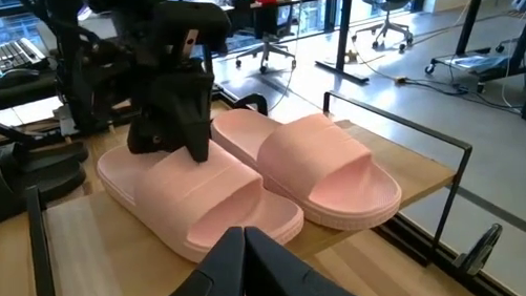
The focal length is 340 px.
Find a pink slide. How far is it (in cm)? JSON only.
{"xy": [318, 169], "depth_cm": 31.6}
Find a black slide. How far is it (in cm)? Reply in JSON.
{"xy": [15, 156], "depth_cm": 69.1}
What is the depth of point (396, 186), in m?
0.31
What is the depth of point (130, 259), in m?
0.31
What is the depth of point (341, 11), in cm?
331.3
